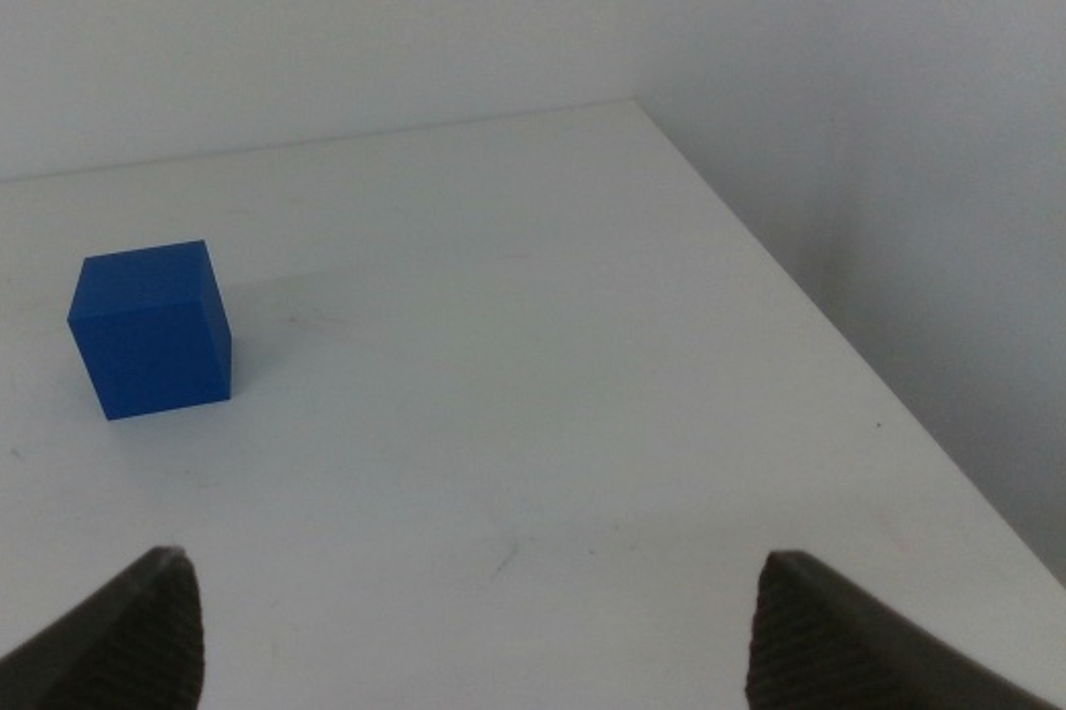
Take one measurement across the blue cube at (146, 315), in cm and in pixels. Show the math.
Real size ≈ 6.9 cm
Edge pixels: (135, 251), (164, 411)
Size in the image = sqrt((164 - 135)^2 + (411 - 251)^2) = 163 px
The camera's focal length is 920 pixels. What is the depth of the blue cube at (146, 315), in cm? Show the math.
Depth = focal length * real size / size in the image = 920 * 6.9 / 163 = 38.9 cm
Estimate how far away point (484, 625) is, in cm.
28.2
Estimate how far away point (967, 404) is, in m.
0.528
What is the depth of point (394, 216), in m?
0.521
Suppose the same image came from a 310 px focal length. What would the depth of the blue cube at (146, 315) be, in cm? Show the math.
Depth = focal length * real size / size in the image = 310 * 6.9 / 163 = 13.1 cm
